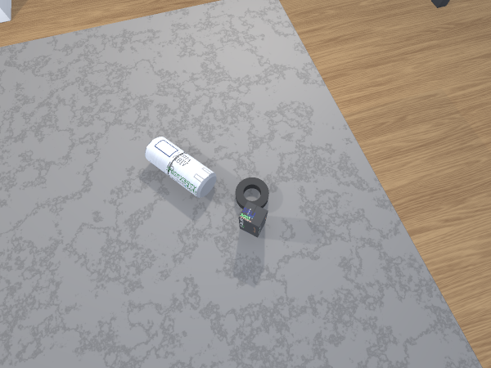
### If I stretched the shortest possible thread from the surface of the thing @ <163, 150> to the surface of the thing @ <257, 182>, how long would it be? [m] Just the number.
0.040

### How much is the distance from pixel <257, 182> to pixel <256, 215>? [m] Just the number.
0.094

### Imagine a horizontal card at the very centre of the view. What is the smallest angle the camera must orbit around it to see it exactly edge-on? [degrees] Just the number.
67

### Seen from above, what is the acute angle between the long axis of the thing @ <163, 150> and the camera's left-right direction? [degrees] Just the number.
37

